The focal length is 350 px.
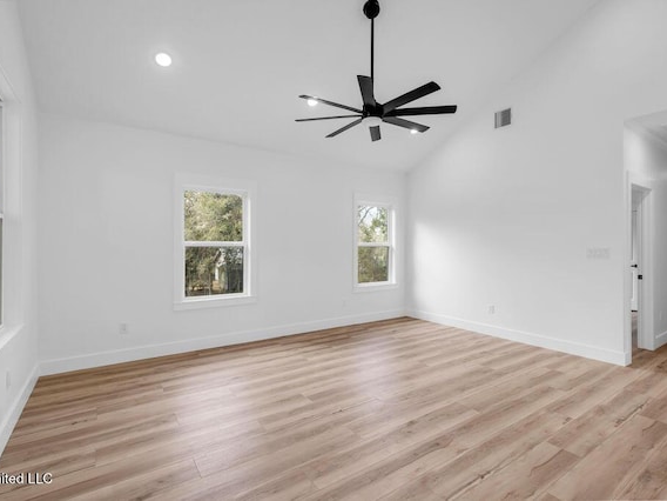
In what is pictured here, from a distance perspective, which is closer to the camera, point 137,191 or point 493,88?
point 137,191

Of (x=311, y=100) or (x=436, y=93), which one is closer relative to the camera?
(x=311, y=100)

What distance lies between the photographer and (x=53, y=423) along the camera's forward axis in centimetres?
256

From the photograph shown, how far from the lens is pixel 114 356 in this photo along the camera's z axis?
152 inches

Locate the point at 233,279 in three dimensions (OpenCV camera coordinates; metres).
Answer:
(-1.41, 0.40, 4.82)

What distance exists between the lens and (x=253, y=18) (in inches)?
124

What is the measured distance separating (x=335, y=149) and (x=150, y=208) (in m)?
2.75

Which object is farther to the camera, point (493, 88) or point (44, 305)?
point (493, 88)

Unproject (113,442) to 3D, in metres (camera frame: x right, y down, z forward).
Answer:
(-1.50, 1.31, 2.32)

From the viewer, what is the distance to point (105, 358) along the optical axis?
3.80 m

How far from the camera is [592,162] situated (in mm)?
4201

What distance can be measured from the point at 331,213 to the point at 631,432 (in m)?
4.25

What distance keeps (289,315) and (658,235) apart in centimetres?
507

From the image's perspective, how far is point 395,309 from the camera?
6.50 meters

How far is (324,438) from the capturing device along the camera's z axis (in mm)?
2413

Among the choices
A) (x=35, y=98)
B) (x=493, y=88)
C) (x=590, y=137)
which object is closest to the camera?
(x=35, y=98)

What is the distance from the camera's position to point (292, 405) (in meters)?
2.92

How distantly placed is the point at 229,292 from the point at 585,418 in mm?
4043

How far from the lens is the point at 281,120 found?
448 centimetres

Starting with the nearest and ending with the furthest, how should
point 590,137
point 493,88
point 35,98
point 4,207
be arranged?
point 4,207 → point 35,98 → point 590,137 → point 493,88

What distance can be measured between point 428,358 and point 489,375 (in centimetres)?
73

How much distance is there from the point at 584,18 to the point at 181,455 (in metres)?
5.95

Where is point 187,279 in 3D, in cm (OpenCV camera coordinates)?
(-190, 37, 444)
